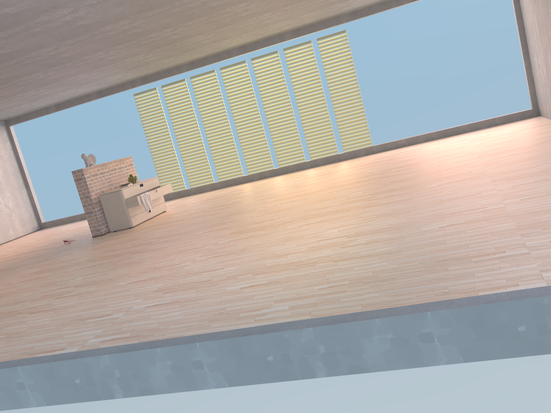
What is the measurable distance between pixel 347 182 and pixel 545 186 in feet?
10.4

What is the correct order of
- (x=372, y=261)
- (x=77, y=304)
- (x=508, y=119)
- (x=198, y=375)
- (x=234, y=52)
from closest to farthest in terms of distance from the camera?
(x=198, y=375) → (x=372, y=261) → (x=77, y=304) → (x=508, y=119) → (x=234, y=52)

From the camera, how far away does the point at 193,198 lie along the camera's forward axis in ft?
33.8

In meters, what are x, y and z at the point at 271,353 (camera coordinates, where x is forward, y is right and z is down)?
(2.43, -0.02, 0.65)

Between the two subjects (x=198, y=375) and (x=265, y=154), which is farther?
(x=265, y=154)

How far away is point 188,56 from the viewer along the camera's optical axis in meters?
9.63

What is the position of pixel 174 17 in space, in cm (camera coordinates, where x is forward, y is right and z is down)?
(642, -118, -221)

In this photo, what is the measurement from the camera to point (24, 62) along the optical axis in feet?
22.1

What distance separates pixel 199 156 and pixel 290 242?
651cm

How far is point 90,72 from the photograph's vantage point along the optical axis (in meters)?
8.69

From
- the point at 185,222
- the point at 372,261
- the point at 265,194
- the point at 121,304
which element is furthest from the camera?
the point at 265,194

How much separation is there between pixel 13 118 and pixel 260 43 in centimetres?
572

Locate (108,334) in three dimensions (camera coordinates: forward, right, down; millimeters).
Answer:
(3451, -1051, 807)

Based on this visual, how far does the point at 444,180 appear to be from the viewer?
5.60 m

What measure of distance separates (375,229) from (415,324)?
2.15 meters

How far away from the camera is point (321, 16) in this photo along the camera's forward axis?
9.08m

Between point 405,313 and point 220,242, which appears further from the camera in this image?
point 220,242

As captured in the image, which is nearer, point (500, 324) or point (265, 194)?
point (500, 324)

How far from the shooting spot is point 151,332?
328 cm

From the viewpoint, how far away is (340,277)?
3356 mm

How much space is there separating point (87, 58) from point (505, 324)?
22.6 ft

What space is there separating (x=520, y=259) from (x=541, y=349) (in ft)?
2.83

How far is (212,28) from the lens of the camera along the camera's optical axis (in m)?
7.62
